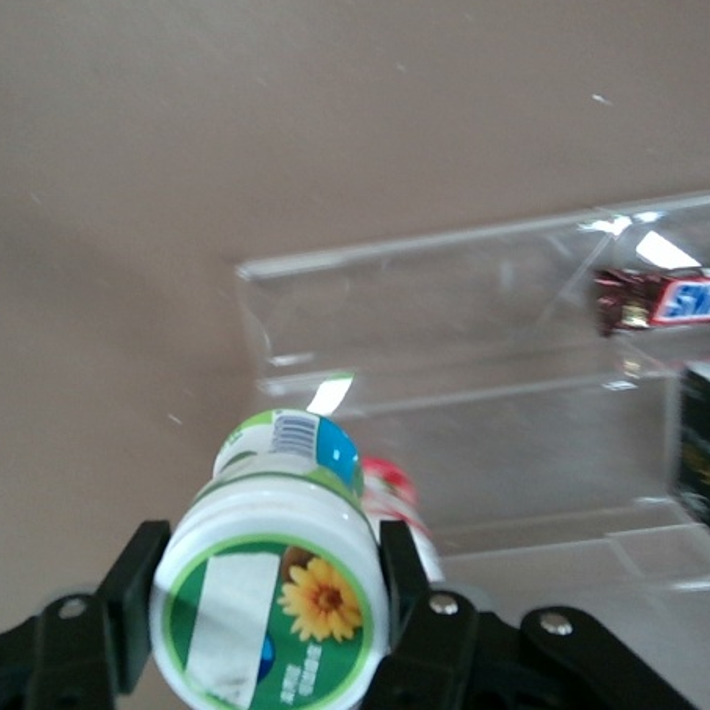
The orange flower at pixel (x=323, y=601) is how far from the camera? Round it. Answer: 13 centimeters.
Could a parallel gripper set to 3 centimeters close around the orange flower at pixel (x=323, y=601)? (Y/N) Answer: Y
